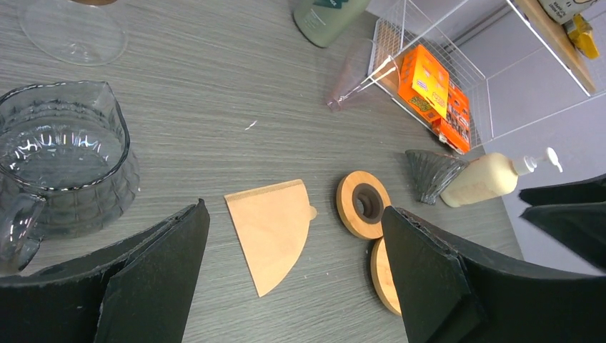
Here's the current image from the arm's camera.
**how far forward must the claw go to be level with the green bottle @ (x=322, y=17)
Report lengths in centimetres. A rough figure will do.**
about 42 centimetres

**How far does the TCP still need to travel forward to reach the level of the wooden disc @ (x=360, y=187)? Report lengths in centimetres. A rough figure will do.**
about 19 centimetres

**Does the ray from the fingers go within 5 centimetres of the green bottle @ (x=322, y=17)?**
no

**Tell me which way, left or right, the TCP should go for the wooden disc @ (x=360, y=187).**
right

